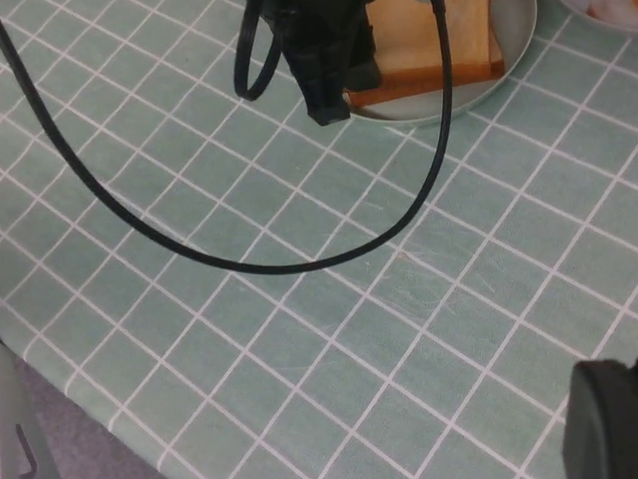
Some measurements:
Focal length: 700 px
Prompt: Compute the depth of the point at (130, 135) in camera coordinates. Measure in inches. Just the number.
Response: 24.0

Prompt: Compute the depth of the point at (397, 429) in camera coordinates. Measure in inches. Just the number.
Response: 17.3

Prompt: Compute the depth of the point at (314, 442) in camera coordinates. Measure in inches. Just the number.
Response: 17.7

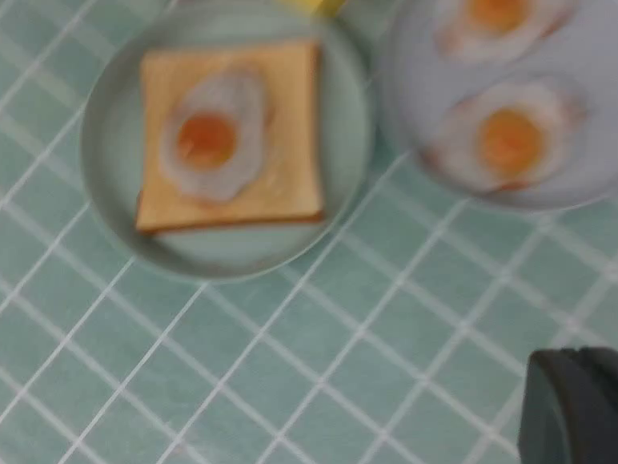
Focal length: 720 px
Prompt: Compute the depth of the point at (467, 273) in camera coordinates. Measure in inches. Just the number.
Response: 17.5

Prompt: Compute the depth of the point at (379, 127) in camera coordinates. Measure in inches. Just the number.
Response: 18.5

Prompt: Compute the depth of the point at (56, 321) in camera coordinates. Measure in inches. Just the number.
Response: 18.2

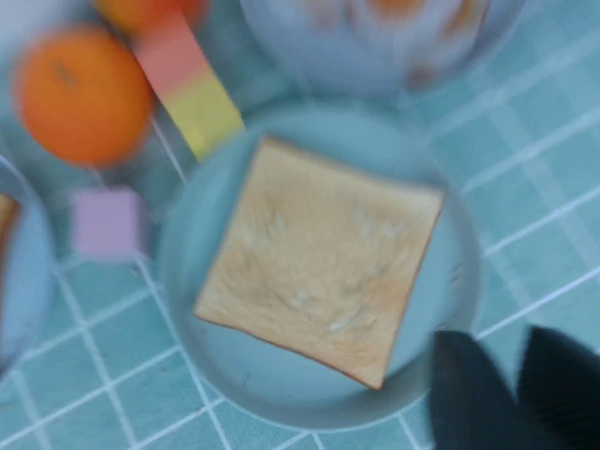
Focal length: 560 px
Prompt: Compute the depth of the point at (186, 234) in camera coordinates. Measure in inches. Just the number.
Response: 13.7

Prompt: Compute the depth of the point at (542, 337) in camera coordinates. Measure in inches. Just the number.
Response: 4.4

Prompt: Compute the depth of the point at (325, 90) in camera coordinates. Measure in inches. Just the number.
Response: 15.0

